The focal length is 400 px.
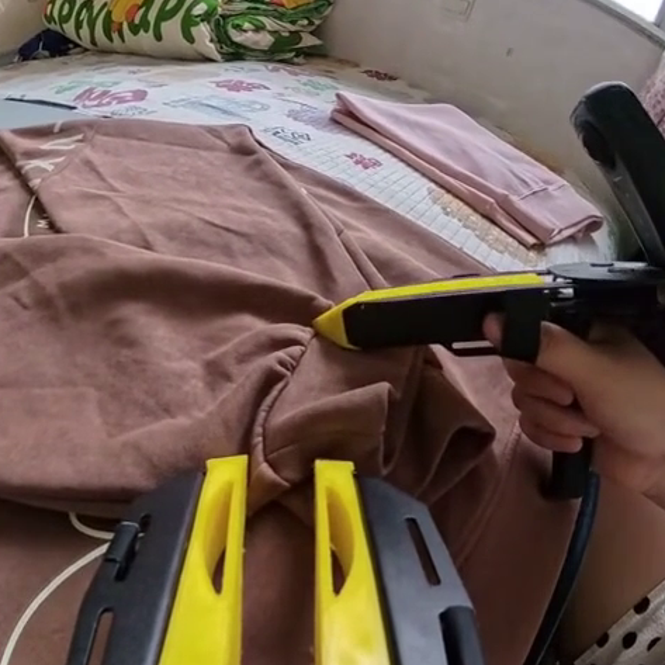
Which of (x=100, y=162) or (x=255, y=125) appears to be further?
(x=255, y=125)

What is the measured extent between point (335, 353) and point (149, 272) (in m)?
0.194

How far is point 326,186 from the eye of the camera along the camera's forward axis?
0.632 meters

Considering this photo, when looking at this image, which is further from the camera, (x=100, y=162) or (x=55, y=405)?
(x=100, y=162)

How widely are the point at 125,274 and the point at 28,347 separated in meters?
0.111

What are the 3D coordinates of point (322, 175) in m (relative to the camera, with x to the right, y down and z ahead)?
(-0.011, -0.264, 0.656)

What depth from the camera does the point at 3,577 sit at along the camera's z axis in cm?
16.3

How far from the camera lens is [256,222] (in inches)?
18.06

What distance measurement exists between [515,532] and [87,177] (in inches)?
26.26

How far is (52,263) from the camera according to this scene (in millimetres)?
344

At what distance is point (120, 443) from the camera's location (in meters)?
0.236

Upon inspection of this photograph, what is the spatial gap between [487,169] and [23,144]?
0.917m

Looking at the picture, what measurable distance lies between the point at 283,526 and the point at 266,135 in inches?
31.14

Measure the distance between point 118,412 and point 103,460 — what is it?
0.046m

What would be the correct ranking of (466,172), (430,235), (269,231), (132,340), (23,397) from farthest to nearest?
(466,172) → (430,235) → (269,231) → (132,340) → (23,397)

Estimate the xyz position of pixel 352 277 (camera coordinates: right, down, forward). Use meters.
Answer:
(0.019, -0.054, 0.393)

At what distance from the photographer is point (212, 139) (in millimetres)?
638

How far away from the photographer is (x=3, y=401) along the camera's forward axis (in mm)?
242

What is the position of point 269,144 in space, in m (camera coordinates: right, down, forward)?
(-0.112, -0.382, 0.765)

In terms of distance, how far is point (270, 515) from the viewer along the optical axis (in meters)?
0.241

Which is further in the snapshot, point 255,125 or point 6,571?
point 255,125

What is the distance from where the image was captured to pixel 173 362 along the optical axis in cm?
30.1

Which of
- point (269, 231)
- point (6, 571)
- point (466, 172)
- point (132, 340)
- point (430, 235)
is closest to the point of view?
point (6, 571)
